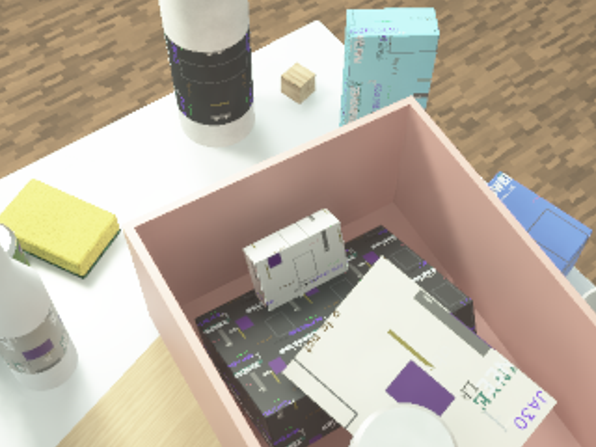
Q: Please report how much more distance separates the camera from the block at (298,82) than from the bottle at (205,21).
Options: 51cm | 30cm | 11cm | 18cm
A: 18cm
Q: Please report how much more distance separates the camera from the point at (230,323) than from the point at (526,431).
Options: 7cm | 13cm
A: 13cm
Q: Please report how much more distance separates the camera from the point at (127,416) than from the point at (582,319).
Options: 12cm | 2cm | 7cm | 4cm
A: 12cm
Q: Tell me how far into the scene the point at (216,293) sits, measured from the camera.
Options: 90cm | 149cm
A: 90cm
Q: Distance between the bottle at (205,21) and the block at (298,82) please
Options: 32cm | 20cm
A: 20cm
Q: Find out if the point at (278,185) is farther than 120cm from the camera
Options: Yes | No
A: No
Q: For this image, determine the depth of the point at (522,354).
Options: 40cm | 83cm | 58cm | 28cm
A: 83cm
